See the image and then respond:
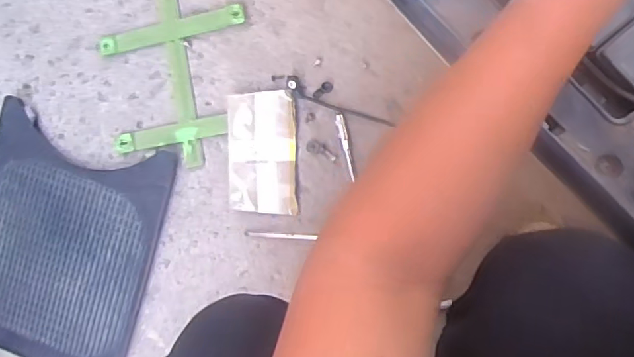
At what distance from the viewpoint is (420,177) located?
0.271m

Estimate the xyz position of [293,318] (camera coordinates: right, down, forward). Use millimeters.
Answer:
(-12, 74, 278)

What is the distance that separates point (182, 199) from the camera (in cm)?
77.6

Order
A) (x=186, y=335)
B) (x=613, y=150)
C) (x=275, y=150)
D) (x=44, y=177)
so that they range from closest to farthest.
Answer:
1. (x=613, y=150)
2. (x=186, y=335)
3. (x=275, y=150)
4. (x=44, y=177)

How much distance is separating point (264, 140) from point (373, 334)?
1.646 ft

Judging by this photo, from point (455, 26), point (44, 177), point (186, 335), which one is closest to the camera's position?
point (455, 26)

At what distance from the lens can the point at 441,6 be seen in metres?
0.395

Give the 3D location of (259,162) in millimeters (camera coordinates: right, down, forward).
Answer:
(-80, -24, 723)

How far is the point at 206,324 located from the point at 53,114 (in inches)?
20.12

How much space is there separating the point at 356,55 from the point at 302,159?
0.170 m

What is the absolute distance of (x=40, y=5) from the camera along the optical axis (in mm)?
806

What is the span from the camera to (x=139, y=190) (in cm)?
77.5

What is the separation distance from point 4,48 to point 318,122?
0.504m

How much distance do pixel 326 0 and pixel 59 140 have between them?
1.551 feet

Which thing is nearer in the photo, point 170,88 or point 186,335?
point 186,335

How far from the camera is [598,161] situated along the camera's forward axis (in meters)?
0.364

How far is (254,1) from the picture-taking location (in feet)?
2.369

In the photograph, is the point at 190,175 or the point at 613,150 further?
the point at 190,175

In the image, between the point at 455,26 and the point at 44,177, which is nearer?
the point at 455,26

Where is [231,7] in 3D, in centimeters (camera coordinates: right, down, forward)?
(-12.2, -24.6, 71.4)

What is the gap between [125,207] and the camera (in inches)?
30.71

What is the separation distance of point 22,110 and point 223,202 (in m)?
0.351

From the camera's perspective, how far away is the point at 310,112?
70.9cm
